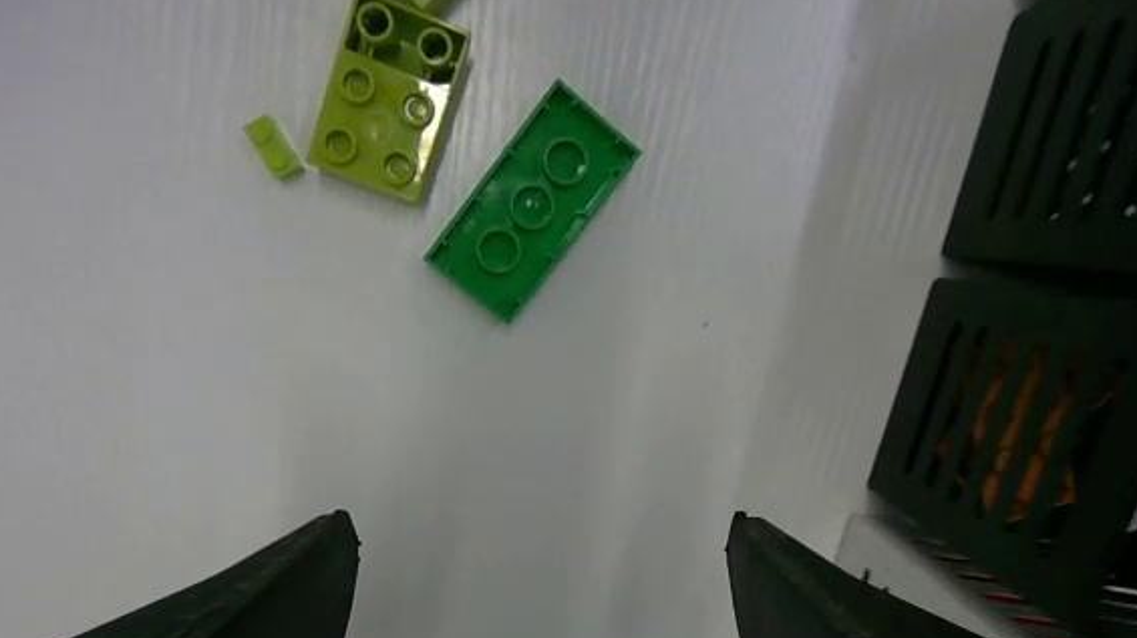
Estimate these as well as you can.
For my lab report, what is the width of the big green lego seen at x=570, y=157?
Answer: 31 mm
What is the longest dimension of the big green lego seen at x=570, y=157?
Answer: 63 mm
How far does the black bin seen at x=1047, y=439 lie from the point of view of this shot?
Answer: 196 mm
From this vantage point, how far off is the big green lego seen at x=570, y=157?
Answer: 229 mm
